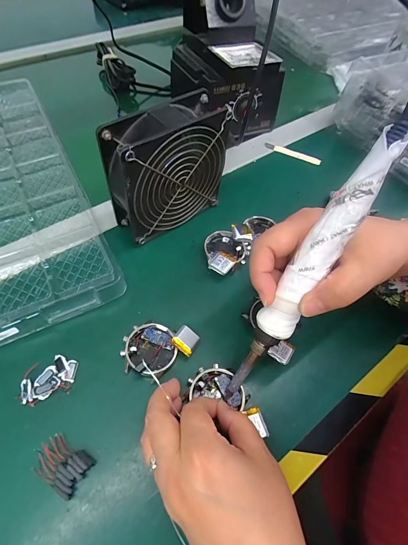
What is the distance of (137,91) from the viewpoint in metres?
0.53

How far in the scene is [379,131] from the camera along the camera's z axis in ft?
1.41

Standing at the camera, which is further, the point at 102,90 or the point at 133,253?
the point at 102,90

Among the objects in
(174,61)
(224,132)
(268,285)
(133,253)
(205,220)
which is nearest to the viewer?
(268,285)

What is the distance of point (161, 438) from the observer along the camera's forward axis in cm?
17.9

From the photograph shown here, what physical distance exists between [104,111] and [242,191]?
38.7cm

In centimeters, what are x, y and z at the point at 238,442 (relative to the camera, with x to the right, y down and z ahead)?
(2.3, 11.6, 19.2)

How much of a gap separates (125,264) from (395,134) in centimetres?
24.5

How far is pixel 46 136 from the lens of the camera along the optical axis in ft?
1.36

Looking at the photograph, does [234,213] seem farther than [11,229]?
Yes

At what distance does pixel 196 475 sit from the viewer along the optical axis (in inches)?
6.18

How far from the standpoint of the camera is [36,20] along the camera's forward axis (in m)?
0.75

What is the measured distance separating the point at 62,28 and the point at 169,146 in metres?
0.78

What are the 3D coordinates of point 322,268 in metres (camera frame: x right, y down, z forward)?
(0.073, -0.002, 0.183)

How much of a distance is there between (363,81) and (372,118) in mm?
54

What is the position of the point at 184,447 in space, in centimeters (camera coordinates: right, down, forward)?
(-1.2, 10.7, 17.0)

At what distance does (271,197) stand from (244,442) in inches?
12.39

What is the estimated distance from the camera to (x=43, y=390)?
0.749 feet

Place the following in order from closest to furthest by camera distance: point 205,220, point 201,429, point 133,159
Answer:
point 201,429 → point 133,159 → point 205,220

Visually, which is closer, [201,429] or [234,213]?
[201,429]

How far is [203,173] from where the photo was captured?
30.8 cm

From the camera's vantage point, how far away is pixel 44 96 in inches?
22.30

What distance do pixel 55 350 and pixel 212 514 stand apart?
7.14 inches
